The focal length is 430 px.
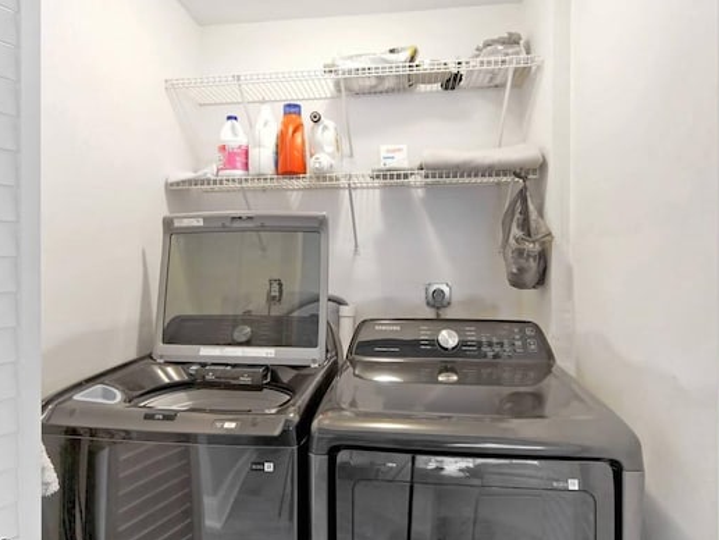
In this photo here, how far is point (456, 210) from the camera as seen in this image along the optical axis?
1959mm

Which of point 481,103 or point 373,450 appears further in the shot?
point 481,103

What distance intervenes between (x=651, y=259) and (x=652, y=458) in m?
0.49

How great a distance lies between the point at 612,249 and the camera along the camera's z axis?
1.25 metres

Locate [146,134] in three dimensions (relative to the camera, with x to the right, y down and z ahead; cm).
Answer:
(-85, -54, 172)

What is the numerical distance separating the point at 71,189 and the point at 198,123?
893 millimetres

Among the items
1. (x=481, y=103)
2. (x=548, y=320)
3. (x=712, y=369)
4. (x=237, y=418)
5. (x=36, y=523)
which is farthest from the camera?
(x=481, y=103)

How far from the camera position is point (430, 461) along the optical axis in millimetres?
935

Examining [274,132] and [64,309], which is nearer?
[64,309]

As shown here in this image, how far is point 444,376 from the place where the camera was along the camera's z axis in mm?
1297

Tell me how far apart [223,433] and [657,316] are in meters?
1.06

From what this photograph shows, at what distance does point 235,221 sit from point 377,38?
3.70 ft

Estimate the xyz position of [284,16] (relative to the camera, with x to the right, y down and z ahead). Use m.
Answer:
(-0.35, -1.19, 2.02)

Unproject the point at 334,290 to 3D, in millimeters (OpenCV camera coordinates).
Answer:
(-117, 93, 2035)

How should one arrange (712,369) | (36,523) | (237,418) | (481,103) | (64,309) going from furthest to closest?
(481,103)
(64,309)
(237,418)
(712,369)
(36,523)

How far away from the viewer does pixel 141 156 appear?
169 cm

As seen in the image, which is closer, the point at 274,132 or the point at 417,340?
the point at 417,340

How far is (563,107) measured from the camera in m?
1.54

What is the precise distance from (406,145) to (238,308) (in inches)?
41.2

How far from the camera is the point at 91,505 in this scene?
107cm

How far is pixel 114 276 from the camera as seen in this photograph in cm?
153

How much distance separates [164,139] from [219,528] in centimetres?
151

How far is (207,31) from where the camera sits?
6.94ft
